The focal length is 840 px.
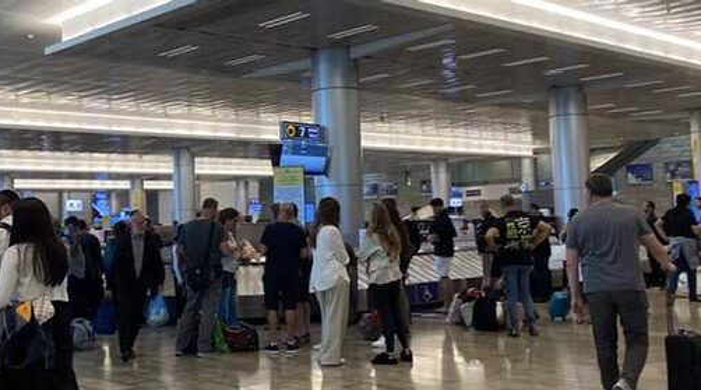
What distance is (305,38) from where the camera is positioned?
13802 mm

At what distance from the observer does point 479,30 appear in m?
13.7

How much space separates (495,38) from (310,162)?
12.4ft

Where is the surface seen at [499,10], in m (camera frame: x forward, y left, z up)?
(13.46, -2.33, 2.91)

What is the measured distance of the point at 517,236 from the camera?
10.4 m

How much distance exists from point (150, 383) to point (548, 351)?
4.26 metres

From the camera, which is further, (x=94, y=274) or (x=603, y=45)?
(x=603, y=45)

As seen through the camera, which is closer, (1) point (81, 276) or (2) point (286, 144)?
(1) point (81, 276)

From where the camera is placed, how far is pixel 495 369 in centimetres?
828

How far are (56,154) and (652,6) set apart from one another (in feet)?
104

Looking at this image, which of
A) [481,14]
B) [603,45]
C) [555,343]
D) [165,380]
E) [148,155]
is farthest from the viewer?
[148,155]

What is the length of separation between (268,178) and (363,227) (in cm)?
4309

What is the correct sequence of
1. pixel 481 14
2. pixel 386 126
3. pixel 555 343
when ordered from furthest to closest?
1. pixel 386 126
2. pixel 481 14
3. pixel 555 343

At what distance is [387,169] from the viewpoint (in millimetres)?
54932

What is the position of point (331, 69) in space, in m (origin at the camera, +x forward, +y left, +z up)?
(14.80, 0.34, 2.22)

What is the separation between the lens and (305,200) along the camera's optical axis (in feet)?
44.7

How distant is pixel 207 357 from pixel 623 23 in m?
10.8

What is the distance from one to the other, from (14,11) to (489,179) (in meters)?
43.3

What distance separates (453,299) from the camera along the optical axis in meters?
12.9

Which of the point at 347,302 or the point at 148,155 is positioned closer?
the point at 347,302

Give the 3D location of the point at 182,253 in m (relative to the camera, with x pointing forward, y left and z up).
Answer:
(9.66, 1.96, -0.68)

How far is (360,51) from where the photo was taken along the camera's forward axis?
14.6 metres

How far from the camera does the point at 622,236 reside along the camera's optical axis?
6.23 m
